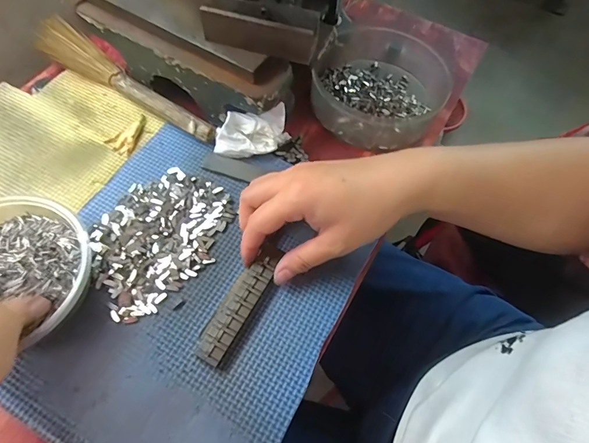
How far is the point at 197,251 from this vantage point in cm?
31.2

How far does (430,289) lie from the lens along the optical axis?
0.433 metres

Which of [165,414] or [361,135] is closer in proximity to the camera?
[165,414]

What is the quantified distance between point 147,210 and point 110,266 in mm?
53

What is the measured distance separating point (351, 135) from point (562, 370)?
0.843 feet

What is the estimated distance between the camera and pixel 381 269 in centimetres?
43.4

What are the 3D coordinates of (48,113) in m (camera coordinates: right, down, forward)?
(-0.243, -0.106, 0.376)

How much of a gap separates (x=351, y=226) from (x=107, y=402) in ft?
0.677

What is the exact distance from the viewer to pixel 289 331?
290 millimetres

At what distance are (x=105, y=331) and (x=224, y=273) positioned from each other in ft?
0.316

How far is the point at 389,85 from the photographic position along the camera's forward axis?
1.389ft

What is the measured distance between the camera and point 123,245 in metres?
0.300

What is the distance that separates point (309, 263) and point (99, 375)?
0.553ft

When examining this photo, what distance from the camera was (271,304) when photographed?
297 millimetres

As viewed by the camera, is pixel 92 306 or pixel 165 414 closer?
pixel 165 414

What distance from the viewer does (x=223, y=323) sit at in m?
0.277

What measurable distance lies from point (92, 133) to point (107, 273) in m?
0.151

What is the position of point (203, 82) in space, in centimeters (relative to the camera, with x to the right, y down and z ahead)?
(-7.9, -12.0, 33.1)

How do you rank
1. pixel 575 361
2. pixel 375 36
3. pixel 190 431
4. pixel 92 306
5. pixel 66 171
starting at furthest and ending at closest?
pixel 375 36 → pixel 66 171 → pixel 92 306 → pixel 190 431 → pixel 575 361

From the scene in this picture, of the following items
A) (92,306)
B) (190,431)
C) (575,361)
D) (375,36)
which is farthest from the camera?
(375,36)

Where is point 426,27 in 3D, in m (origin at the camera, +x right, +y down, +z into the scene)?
(0.169, -0.249, 0.490)

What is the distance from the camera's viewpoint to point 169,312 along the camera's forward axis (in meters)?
0.290
